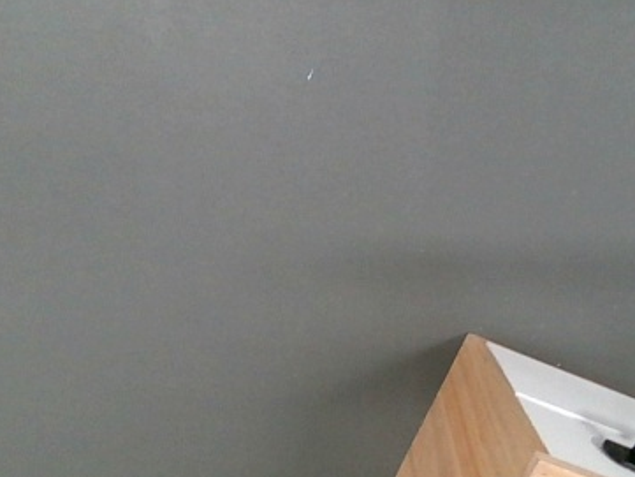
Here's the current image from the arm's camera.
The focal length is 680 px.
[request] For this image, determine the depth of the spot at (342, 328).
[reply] approximately 59.0 centimetres
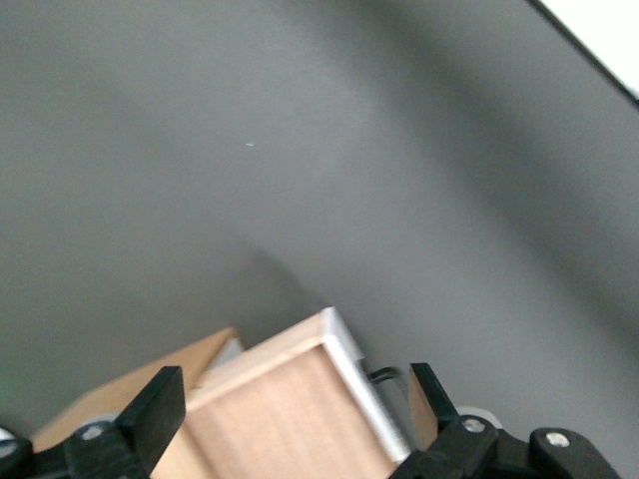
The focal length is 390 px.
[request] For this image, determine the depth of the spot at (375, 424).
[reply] approximately 38.1 centimetres
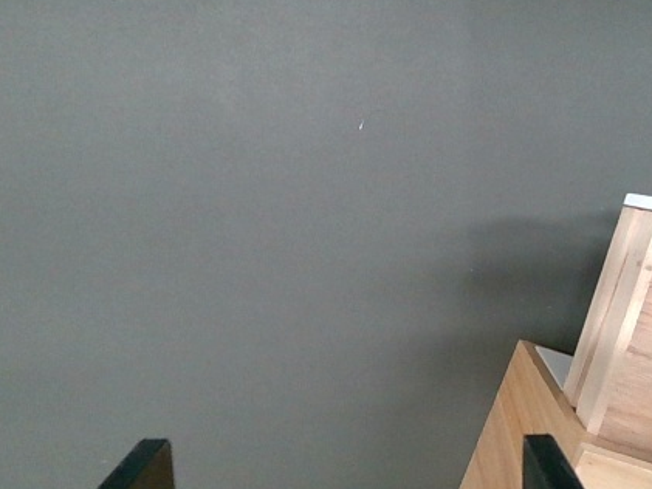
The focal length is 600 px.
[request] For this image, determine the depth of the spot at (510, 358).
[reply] approximately 57.4 centimetres
